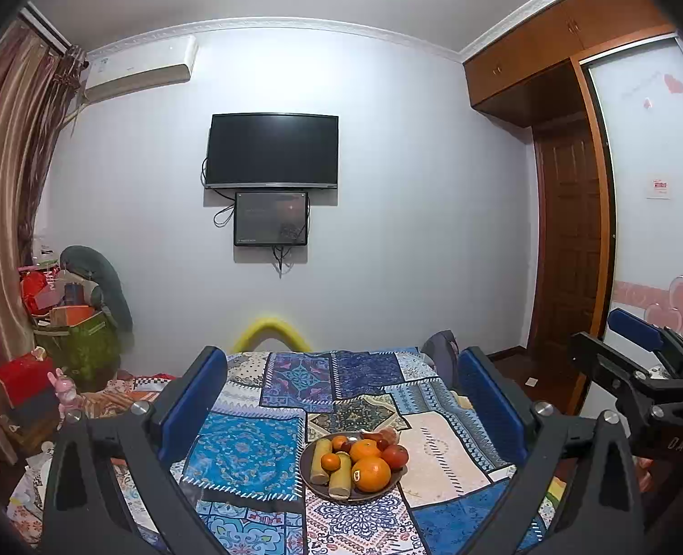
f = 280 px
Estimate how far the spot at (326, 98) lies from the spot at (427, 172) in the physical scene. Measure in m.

0.8

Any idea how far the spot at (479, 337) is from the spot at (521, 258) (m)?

0.7

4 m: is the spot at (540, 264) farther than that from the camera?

No

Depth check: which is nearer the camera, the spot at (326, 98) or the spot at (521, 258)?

spot at (326, 98)

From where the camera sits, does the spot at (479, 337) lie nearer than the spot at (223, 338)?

No

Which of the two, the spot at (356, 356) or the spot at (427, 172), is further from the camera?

spot at (427, 172)

